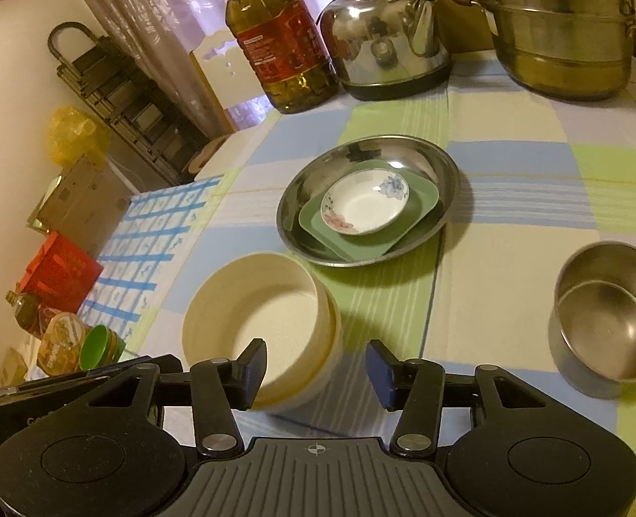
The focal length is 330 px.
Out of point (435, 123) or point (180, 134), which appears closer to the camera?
point (435, 123)

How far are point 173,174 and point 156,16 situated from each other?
3.607ft

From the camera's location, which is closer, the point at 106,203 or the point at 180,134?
the point at 106,203

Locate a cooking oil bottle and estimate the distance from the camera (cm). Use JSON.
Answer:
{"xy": [282, 45], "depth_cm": 51.9}

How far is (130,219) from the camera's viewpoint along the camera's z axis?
141.9 centimetres

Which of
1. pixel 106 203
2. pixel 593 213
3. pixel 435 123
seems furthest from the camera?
pixel 106 203

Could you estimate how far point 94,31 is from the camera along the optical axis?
148.9cm

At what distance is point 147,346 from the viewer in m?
0.390

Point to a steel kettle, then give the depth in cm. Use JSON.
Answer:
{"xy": [384, 35], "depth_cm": 45.4}

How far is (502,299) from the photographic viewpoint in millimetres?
251

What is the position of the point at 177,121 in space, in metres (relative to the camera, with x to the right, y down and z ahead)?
(-1.029, -1.016, 2.126)

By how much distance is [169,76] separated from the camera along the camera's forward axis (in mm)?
1824

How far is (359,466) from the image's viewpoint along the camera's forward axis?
5.0 cm

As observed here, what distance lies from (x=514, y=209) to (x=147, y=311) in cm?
49.2

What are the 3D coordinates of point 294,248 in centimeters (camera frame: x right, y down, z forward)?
(-2.4, -1.1, 34.5)

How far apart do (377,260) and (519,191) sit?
0.183 meters

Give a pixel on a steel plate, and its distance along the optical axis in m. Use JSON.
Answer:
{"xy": [450, 168], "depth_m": 0.337}

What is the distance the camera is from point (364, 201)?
1.280ft

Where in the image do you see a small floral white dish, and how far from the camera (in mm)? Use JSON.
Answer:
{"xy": [363, 202], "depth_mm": 391}

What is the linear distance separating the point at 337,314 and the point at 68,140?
1.954m

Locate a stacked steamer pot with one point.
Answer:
(560, 27)

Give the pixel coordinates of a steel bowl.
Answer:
(614,315)

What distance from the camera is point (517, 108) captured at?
389 mm
